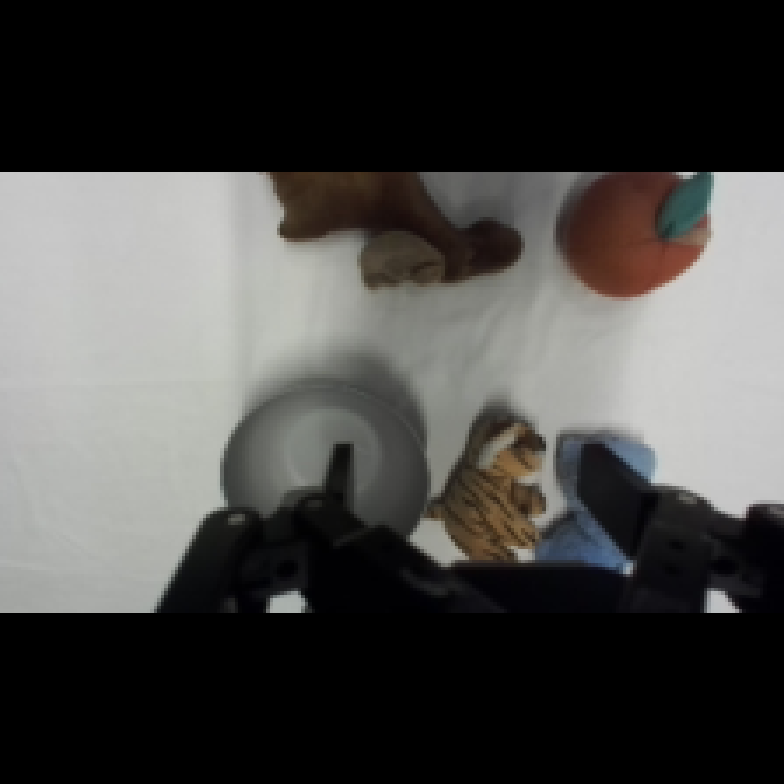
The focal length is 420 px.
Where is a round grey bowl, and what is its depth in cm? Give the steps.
Pixel: (288, 446)
Opposite edges: (231, 440), (425, 469)
Size in pixels = sqrt((425 - 231)^2 + (469 - 440)^2) = 196 px
Physical size ≈ 17.4 cm
Depth = focal length * physical size / size in pixels = 420 * 17.4 / 196 = 37.3 cm
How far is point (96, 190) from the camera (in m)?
0.348
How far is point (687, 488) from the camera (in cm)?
42.3
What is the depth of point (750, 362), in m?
0.388
